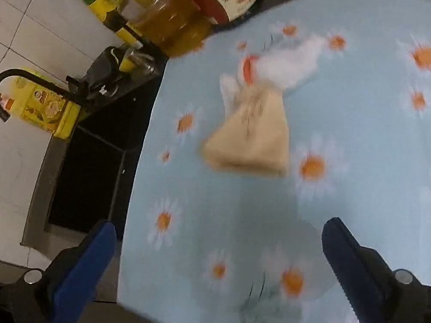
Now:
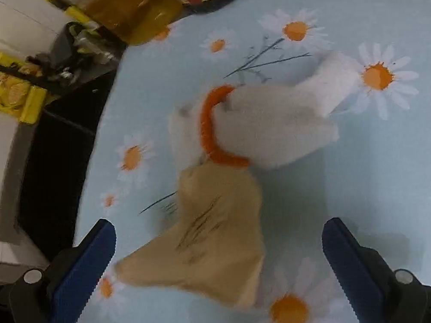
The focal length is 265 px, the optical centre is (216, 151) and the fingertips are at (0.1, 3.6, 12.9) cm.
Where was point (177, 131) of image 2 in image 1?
[227, 83]
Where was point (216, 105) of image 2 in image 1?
[251, 61]
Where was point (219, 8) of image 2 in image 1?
[237, 26]
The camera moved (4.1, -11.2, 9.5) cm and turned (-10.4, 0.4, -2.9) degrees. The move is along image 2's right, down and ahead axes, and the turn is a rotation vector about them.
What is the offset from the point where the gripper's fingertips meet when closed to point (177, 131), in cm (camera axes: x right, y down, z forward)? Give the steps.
Match in image 1: (227, 83)
Lens distortion: small
Without the rotation = (227, 83) rotated by (10.4, -0.4, 2.9) degrees = (231, 29)
Shift in y = 29 − 131 = -102 px
Pixels from centre = 29 − 151 = -122 px
Depth = (focal length × move down − pixels from centre × move ahead) ÷ shift = (265 × (-11.2) − (-122) × 9.5) ÷ (-102) = (-2968 − (-1159)) ÷ (-102) = -1809 ÷ (-102) = 17.7 cm
Right of the camera = (x − centre x) × depth ÷ focal length = (177 − 216) × 17.7 ÷ 265 = -2.6 cm
Down from the camera = (y − centre y) × depth ÷ focal length = (131 − 151) × 17.7 ÷ 265 = -1.3 cm
Offset = (right, down, depth) − fingertips = (-2.6, -1.3, 17.7) − (0.1, 3.6, 12.9) = (-2.7, -4.9, 4.8) cm
Between the fingers? no
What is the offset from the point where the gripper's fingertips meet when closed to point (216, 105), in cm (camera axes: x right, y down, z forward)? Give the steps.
Match in image 1: (251, 61)
Lens distortion: small
Without the rotation = (251, 61) rotated by (10.4, -0.4, 2.9) degrees = (258, 5)
Shift in y = 5 − 105 = -100 px
Pixels from centre = 5 − 151 = -146 px
Depth = (focal length × move down − pixels from centre × move ahead) ÷ shift = (265 × (-11.2) − (-146) × 9.5) ÷ (-100) = (-2968 − (-1387)) ÷ (-100) = -1581 ÷ (-100) = 15.8 cm
Right of the camera = (x − centre x) × depth ÷ focal length = (216 − 216) × 15.8 ÷ 265 = 0.0 cm
Down from the camera = (y − centre y) × depth ÷ focal length = (105 − 151) × 15.8 ÷ 265 = -2.7 cm
Offset = (right, down, depth) − fingertips = (0.0, -2.7, 15.8) − (0.1, 3.6, 12.9) = (-0.1, -6.3, 2.9) cm
Between the fingers? no
